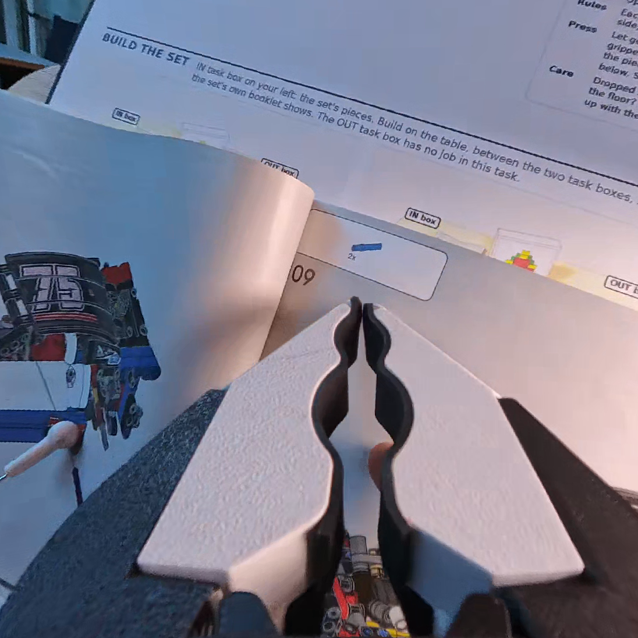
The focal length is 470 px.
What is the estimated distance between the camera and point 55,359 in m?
0.197

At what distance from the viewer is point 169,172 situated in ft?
0.552

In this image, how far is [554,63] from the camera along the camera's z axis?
16.6 cm

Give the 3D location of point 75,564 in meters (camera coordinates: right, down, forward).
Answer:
(-0.033, 0.034, 0.066)

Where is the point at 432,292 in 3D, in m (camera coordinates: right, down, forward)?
(0.037, -0.008, 0.149)

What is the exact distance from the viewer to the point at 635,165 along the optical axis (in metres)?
0.150

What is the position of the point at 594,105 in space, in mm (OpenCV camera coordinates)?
(96, -74, 158)

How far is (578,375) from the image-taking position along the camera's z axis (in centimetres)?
13.3

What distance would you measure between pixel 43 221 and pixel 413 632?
20.7cm

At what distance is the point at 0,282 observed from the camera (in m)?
0.212

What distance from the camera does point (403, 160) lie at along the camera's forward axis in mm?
172

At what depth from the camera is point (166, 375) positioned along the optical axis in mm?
159

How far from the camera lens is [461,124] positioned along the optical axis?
169 millimetres
